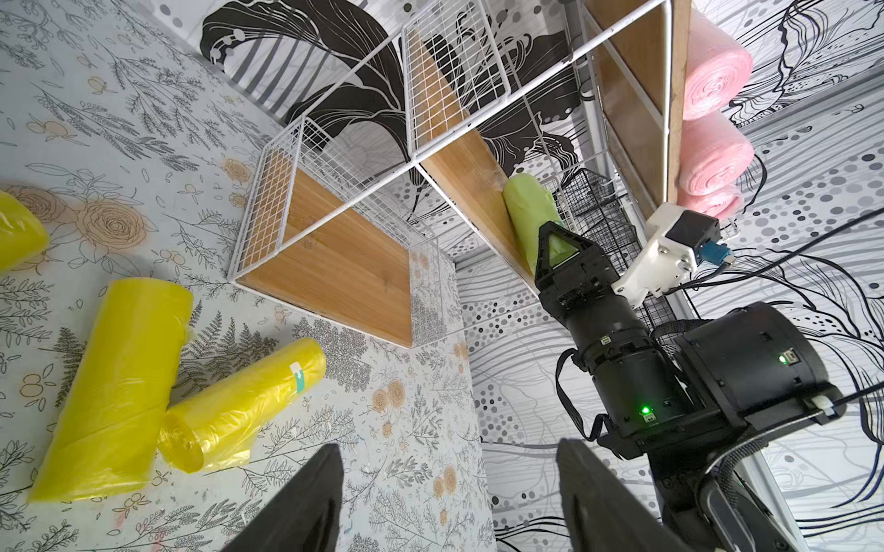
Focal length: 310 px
If each object's y is its pixel distance from the top edge of the image, which is farther from zero, the labelled yellow roll at (213, 424) or the pink roll at (716, 150)? Answer: the labelled yellow roll
If the image is rotated 180 degrees, which side of the labelled yellow roll at (213, 424) does the green roll at (529, 200) end up on: left or right? Answer: left
Which has less clearance from the photo's bottom edge, the green roll at (529, 200) or the labelled yellow roll at (213, 424)? Answer: the labelled yellow roll
For a grab at the centre of this view, which way should the robot correct to get the pink roll at (716, 150), left or right? Answer: right
After rotating the image 180 degrees, does the green roll at (529, 200) appear to the left of the labelled yellow roll at (213, 424)? Answer: yes
